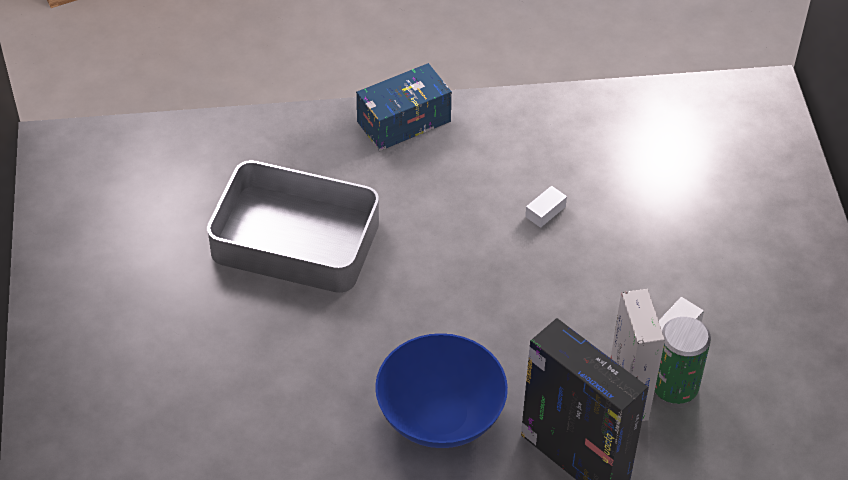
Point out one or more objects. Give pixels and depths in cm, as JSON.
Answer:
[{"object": "can", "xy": [682, 359], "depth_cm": 226.0}, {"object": "block", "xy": [546, 206], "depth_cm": 254.1}]

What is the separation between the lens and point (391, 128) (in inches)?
103.00

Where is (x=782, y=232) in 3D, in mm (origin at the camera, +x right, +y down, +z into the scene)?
(539, -11, 2545)

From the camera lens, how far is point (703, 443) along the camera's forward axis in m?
2.306

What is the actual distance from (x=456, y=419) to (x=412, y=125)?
53.3 centimetres

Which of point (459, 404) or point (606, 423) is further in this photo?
point (459, 404)

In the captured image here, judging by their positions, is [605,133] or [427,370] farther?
[605,133]

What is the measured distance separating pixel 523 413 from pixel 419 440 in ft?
0.484

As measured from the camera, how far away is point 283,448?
90.31 inches

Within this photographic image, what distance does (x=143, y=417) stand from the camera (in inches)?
91.48

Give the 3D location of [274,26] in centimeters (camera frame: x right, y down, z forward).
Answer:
(-32.9, -46.9, 372.4)

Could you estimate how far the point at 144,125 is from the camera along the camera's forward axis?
8.765 feet

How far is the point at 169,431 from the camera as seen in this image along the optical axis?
7.577ft

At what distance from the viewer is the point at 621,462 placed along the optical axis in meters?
2.192

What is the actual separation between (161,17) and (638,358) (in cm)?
187.2

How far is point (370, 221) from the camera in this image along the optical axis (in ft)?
8.130

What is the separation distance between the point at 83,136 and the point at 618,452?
1023 mm
